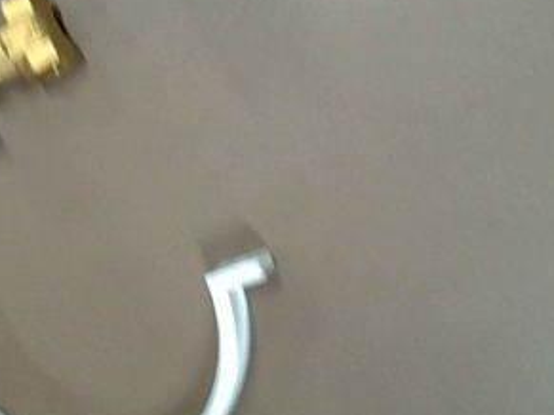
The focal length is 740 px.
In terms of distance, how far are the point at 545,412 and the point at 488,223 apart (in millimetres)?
88

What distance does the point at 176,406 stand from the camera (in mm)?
366

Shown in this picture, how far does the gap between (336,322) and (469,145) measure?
100 millimetres

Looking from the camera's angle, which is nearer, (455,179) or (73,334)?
(455,179)

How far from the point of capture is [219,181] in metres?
0.345

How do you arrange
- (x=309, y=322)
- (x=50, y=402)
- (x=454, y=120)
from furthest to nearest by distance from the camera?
(x=50, y=402) → (x=309, y=322) → (x=454, y=120)

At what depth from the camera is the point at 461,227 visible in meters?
0.331

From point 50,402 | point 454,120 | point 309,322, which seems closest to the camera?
point 454,120

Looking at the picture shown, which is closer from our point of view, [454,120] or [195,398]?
[454,120]

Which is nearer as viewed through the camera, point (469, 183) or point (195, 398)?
point (469, 183)

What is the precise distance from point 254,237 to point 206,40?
0.093 m

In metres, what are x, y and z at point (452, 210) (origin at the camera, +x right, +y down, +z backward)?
(0.076, 0.001, -0.330)

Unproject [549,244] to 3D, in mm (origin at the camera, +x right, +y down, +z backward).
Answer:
(116, 16, -326)

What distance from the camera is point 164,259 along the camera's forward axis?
35.6cm

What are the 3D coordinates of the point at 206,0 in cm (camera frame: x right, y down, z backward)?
(-3.2, -9.4, -33.3)

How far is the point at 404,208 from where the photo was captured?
33.3 centimetres

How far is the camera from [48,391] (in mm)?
377

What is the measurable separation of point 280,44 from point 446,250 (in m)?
0.117

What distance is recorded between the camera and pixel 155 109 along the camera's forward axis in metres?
0.345

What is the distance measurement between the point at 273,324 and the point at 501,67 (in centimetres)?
15.3

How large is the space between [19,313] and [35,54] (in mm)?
135

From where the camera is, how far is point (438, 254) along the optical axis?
1.096ft

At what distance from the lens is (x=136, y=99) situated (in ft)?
1.134
